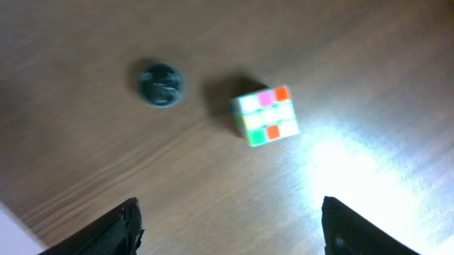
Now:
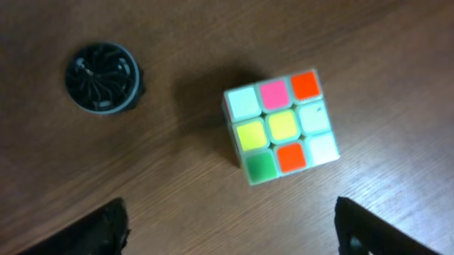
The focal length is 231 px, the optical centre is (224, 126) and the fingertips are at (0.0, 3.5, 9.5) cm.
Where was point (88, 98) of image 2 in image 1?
[153, 98]
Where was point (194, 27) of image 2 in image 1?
[213, 50]
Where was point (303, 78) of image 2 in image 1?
[280, 91]
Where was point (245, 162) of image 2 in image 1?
[250, 134]
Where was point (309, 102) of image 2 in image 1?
[283, 102]
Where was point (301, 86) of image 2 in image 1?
[279, 94]
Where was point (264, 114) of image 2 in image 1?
[260, 109]
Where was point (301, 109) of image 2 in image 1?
[279, 106]
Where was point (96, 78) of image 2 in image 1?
[158, 86]
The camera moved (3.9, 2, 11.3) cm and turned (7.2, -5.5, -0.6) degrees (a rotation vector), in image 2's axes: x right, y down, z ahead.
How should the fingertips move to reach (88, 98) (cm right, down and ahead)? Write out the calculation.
Same point in image 1: (153, 98)
Lens distortion: small
Corrected for the turn = (153, 98) rotated by (-7.2, 5.5, 0.6) degrees = (177, 127)
Parallax in x = 177 - 88 = 89 px
Pixels from centre = 177 - 224 = -47 px
Depth = (focal length · move right - pixels from centre · move ahead) / parallax = (231 · 3.9 - (-47) · 11.3) / 89 = (900.9 - (-531.1)) / 89 = 1432 / 89 = 16.1 cm
Right of the camera = (x - centre x) · depth / focal length = (88 - 224) · 16.1 / 231 = -9.5 cm
Down from the camera = (y - centre y) · depth / focal length = (98 - 126) · 16.1 / 231 = -2.0 cm
From the fingertips = (right, down, depth) - fingertips = (-9.5, -2.0, 16.1) - (0.0, 3.5, 9.5) = (-9.5, -5.5, 6.6) cm
If I closed now, would that point be between the fingertips? no
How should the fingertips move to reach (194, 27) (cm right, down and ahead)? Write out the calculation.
Same point in image 1: (213, 50)
Lens distortion: small
Corrected for the turn = (213, 50) rotated by (-7.2, 5.5, 0.6) degrees = (236, 81)
Parallax in y = 81 - 27 = 54 px
Pixels from centre = 81 - 126 = -45 px
Depth = (focal length · move down - pixels from centre · move ahead) / parallax = (231 · 2 - (-45) · 11.3) / 54 = (462 - (-508.5)) / 54 = 970.5 / 54 = 18.0 cm
Right of the camera = (x - centre x) · depth / focal length = (194 - 224) · 18.0 / 231 = -2.3 cm
Down from the camera = (y - centre y) · depth / focal length = (27 - 126) · 18.0 / 231 = -7.7 cm
From the fingertips = (right, down, depth) - fingertips = (-2.3, -7.7, 18.0) - (0.0, 3.5, 9.5) = (-2.3, -11.2, 8.5) cm
If I closed now, would that point be between the fingertips? no
